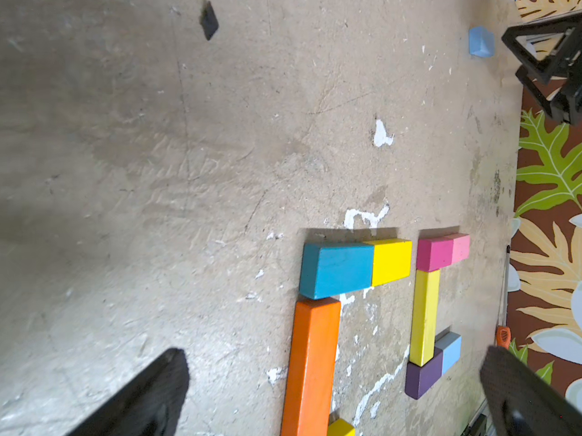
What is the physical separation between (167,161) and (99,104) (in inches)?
1.16

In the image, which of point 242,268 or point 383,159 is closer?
point 242,268

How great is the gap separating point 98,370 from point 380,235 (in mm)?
195

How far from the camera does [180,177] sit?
144mm

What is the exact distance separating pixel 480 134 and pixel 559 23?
0.563ft

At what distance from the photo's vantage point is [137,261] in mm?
138

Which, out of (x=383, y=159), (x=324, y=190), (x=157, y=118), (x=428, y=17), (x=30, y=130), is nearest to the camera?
(x=30, y=130)

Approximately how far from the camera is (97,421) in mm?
78

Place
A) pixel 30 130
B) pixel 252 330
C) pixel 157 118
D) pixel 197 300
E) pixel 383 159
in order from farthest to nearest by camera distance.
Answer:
pixel 383 159 → pixel 252 330 → pixel 197 300 → pixel 157 118 → pixel 30 130

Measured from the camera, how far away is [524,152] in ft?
2.102

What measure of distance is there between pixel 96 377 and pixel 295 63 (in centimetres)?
16.5

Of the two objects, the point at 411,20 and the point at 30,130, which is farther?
the point at 411,20

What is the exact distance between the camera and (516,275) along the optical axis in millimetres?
655

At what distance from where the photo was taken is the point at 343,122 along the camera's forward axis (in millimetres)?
209

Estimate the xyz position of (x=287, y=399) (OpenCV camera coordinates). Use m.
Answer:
(0.000, 0.103, 0.198)

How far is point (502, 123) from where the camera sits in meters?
0.491

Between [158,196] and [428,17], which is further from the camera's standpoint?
[428,17]

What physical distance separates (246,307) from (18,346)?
0.281ft

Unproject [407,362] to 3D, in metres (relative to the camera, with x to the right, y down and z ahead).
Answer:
(0.121, 0.140, 0.313)

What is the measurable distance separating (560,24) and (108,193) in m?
0.397

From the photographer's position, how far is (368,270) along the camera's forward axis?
0.222 meters

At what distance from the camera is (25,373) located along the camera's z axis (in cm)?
12.1

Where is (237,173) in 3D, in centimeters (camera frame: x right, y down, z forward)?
(-2.6, -2.2, 16.1)
